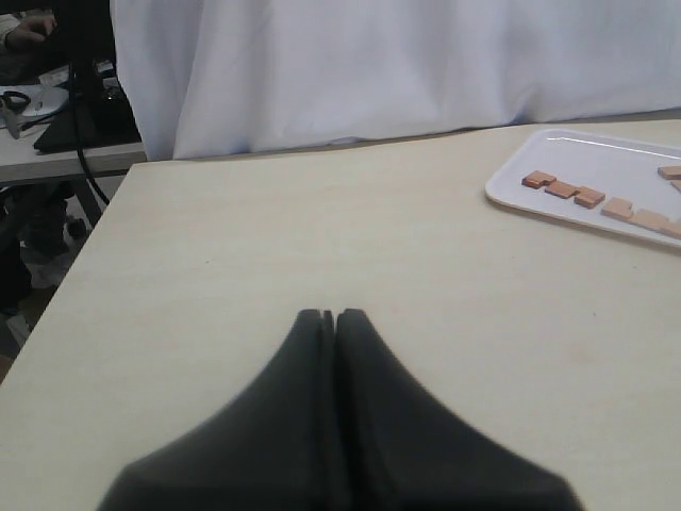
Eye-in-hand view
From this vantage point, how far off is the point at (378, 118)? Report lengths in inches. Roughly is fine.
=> Looking through the camera, the point at (378, 118) is about 26 in away.
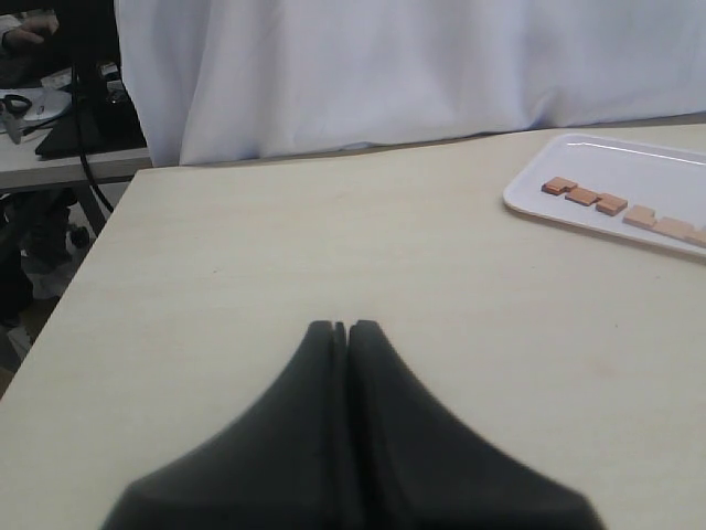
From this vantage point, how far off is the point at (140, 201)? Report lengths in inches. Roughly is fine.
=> Looking through the camera, the point at (140, 201) is about 24 in away.
